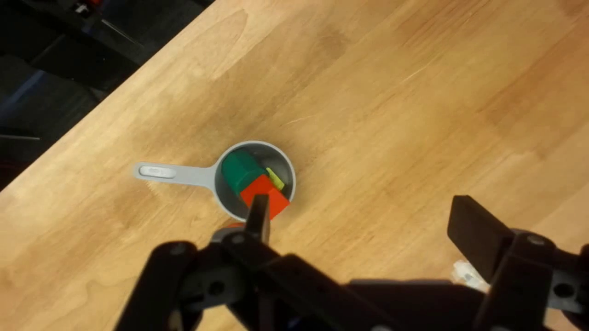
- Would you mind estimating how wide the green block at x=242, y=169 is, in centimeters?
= 3.6
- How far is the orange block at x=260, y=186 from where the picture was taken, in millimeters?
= 326
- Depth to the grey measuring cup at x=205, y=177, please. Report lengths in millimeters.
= 348
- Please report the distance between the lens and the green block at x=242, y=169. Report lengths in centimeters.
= 33.5
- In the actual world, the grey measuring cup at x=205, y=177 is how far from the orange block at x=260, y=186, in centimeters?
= 6.4
